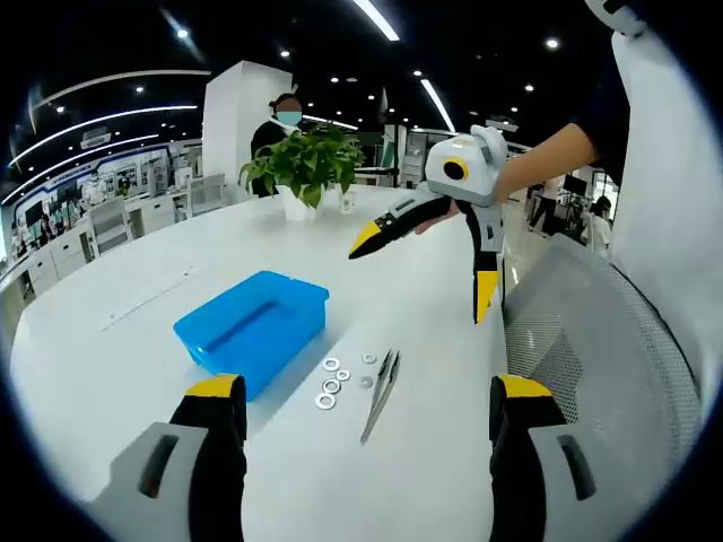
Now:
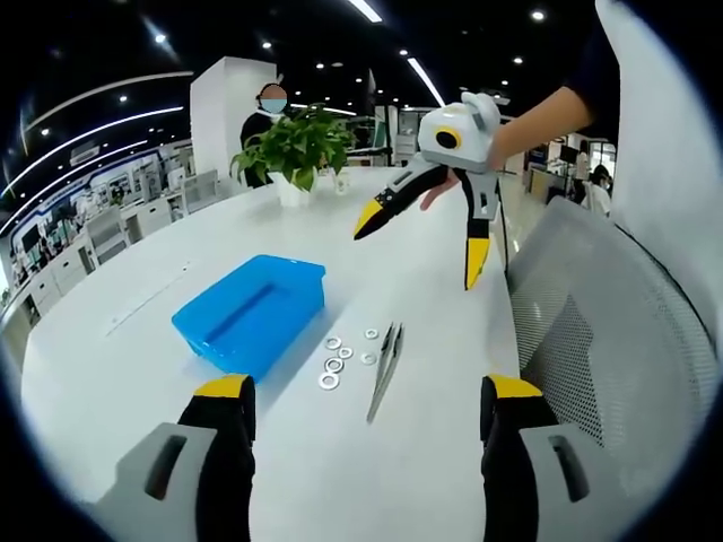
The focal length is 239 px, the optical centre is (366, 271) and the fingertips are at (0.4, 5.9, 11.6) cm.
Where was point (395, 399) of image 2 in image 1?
[390, 421]
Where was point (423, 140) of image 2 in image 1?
[430, 170]
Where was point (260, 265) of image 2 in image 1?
[263, 282]
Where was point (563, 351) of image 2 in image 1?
[552, 384]
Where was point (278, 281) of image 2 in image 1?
[281, 300]
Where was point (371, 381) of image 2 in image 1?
[366, 404]
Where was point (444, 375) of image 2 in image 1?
[438, 402]
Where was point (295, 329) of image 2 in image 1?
[295, 348]
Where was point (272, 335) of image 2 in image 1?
[273, 353]
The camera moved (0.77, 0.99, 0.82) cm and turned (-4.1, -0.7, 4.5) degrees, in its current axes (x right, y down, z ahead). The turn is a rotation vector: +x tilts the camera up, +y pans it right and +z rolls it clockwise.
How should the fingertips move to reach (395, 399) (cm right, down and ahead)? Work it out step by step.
Same point in image 1: (390, 421)
Lens distortion: too large to triangulate
Depth ~ 18.6 cm
Right of the camera ~ 2.5 cm
Down from the camera ~ 11.1 cm
From the fingertips = (right, down, depth) - fingertips = (2.5, 11.1, 18.6) - (0.4, 5.9, 11.6) = (2.1, 5.2, 7.0) cm
Is that point where the fingertips would close? no
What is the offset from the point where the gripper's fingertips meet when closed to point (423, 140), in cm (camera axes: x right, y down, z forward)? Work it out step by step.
Same point in image 1: (430, 170)
Lens distortion: too large to triangulate
Depth ~ 22.0 cm
Right of the camera ~ 6.0 cm
Down from the camera ~ -13.8 cm
From the fingertips = (right, down, depth) - fingertips = (6.0, -13.8, 22.0) - (0.4, 5.9, 11.6) = (5.6, -19.7, 10.4) cm
Is that point where the fingertips would close? no
